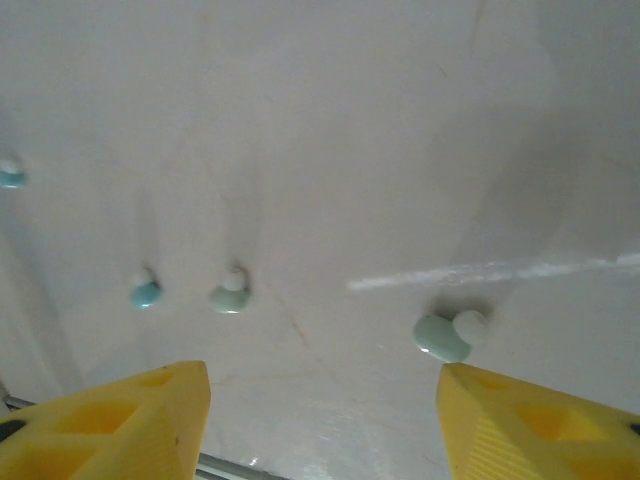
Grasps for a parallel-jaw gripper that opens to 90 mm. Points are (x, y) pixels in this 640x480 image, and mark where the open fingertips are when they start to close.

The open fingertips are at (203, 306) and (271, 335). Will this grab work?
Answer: No

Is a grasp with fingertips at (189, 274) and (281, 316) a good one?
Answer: Yes

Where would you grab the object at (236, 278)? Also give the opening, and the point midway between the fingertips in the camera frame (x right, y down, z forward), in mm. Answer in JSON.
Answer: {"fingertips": [[208, 279], [258, 306]], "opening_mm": 35, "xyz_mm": [-45, 28, 208]}

